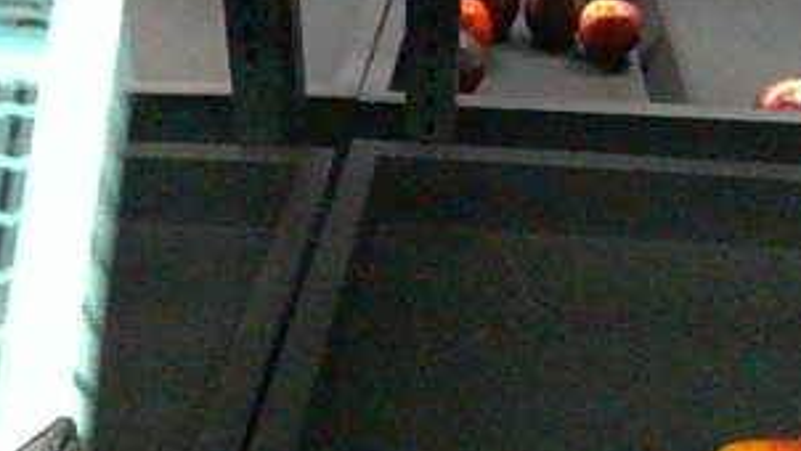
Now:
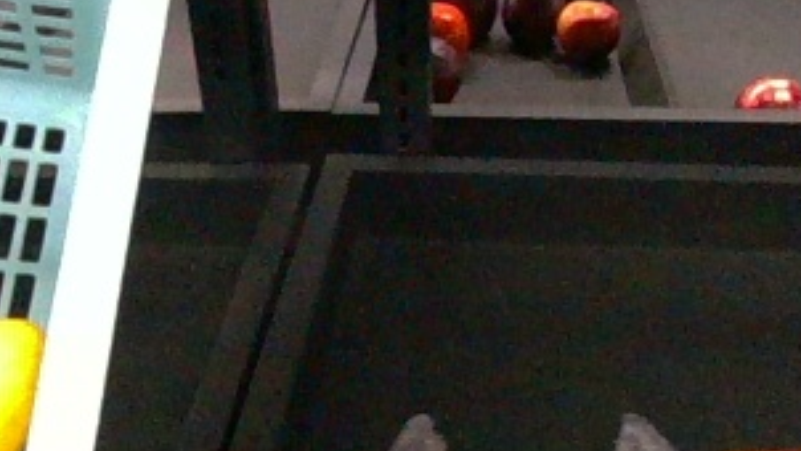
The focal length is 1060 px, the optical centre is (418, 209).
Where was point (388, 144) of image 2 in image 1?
[413, 131]
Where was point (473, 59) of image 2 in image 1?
[495, 53]
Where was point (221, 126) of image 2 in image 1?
[249, 108]
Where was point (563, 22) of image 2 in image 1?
[585, 19]
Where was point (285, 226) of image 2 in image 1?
[311, 209]
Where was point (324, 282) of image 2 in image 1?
[350, 264]
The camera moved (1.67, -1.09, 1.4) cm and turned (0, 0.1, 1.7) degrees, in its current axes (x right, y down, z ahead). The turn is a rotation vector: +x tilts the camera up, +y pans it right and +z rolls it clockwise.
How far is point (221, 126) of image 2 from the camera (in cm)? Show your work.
Same point in image 1: (249, 108)
Lens distortion: small
Without the rotation = (249, 108) rotated by (0, -0.1, -1.7) degrees = (244, 113)
Shift in x = 244 - 221 = 23 px
Pixels from centre = 244 - 418 = -174 px
Depth = (focal length * move right - pixels from centre * move ahead) / shift = (1060 * 1.67 - (-174) * 1.4) / 23 = (1770.2 - (-243.6)) / 23 = 2013.8 / 23 = 87.6 cm
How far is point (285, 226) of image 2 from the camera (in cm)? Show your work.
Same point in image 1: (311, 209)
Lens distortion: small
Without the rotation = (311, 209) rotated by (0, -0.1, -1.7) degrees = (309, 212)
Shift in x = 309 - 285 = 24 px
Pixels from centre = 309 - 418 = -109 px
Depth = (focal length * move right - pixels from centre * move ahead) / shift = (1060 * 1.67 - (-109) * 1.4) / 24 = (1770.2 - (-152.6)) / 24 = 1922.8 / 24 = 80.1 cm
